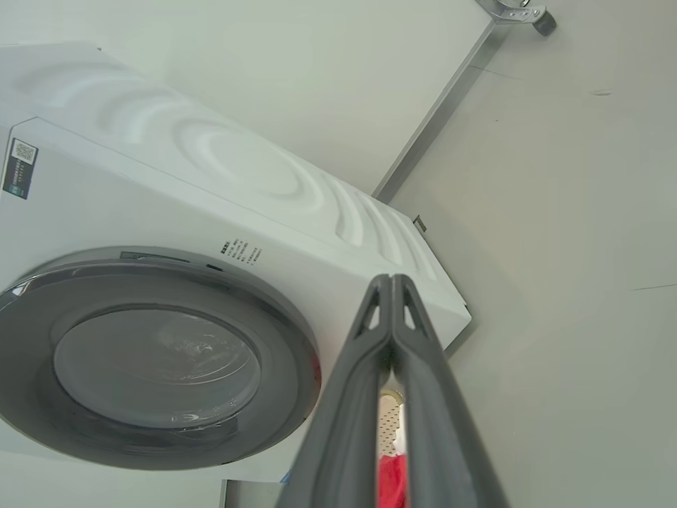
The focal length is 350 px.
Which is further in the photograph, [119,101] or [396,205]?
[396,205]

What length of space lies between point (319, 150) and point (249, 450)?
75.7cm

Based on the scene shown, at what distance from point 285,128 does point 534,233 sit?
0.680 meters

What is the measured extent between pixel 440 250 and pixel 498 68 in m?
0.519

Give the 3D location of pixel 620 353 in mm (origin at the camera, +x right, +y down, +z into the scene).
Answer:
(354, 124, 384)

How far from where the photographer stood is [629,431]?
1.116ft

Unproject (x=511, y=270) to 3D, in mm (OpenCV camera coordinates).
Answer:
(313, 29, 595)

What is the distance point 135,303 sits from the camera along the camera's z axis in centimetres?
48.5

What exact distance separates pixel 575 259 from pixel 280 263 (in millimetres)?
444

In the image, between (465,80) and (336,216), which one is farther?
(465,80)

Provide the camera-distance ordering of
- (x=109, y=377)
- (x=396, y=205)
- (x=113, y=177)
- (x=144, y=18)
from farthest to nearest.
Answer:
1. (x=396, y=205)
2. (x=144, y=18)
3. (x=109, y=377)
4. (x=113, y=177)

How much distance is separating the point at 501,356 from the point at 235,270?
0.438 meters

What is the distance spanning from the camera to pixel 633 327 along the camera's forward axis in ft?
1.259

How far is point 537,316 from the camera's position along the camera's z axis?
1.675 feet

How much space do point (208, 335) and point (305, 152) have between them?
1.954 feet

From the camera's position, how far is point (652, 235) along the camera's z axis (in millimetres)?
407

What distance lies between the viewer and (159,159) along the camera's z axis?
473mm

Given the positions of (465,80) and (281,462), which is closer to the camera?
(281,462)

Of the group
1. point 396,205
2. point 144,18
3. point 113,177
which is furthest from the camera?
point 396,205

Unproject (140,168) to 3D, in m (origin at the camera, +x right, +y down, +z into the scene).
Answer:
(-0.230, -0.099, 0.437)

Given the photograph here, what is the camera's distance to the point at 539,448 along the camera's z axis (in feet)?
1.380

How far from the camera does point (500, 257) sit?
2.063ft

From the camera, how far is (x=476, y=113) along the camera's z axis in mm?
904
